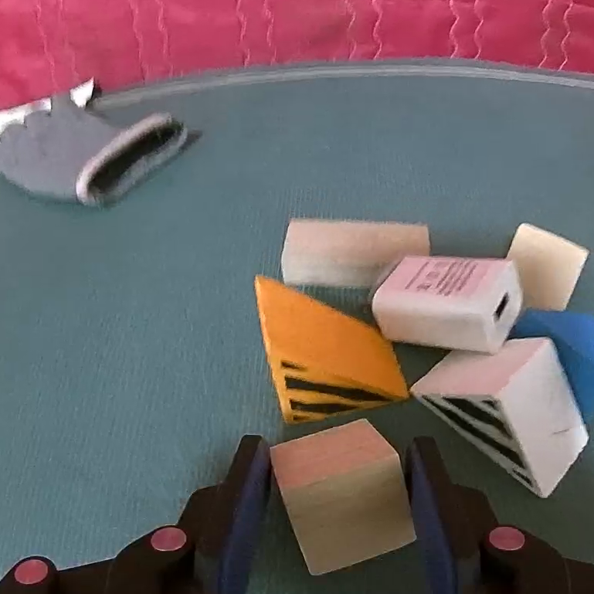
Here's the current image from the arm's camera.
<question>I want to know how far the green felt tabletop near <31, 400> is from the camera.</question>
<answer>158 mm</answer>
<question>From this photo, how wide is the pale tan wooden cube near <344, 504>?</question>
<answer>30 mm</answer>
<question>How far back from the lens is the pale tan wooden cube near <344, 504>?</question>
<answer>111 mm</answer>
